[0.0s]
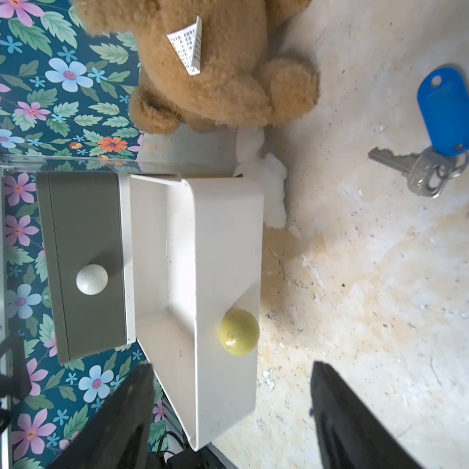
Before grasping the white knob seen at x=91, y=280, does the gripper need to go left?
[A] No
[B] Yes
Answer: [B] Yes
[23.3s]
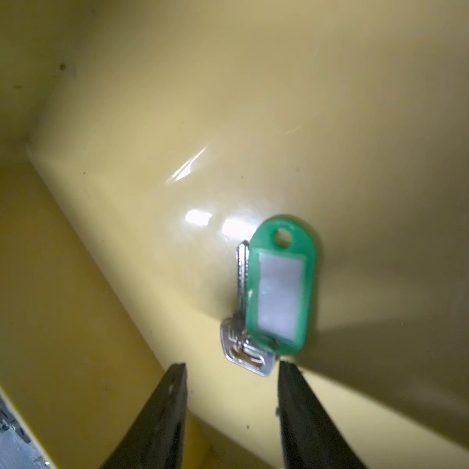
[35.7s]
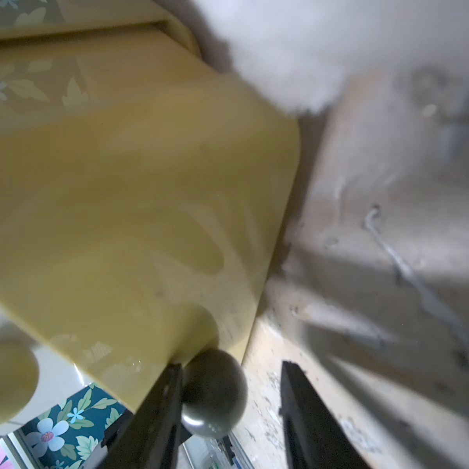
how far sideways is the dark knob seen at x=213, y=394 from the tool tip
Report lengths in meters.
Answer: left 0.004 metres
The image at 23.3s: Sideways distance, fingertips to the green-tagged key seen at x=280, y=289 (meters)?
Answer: right 0.019 metres
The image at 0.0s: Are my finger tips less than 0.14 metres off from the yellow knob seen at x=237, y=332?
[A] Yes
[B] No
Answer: [A] Yes
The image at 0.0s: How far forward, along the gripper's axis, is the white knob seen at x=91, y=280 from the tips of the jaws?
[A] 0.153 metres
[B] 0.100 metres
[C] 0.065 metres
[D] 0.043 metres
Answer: [A] 0.153 metres
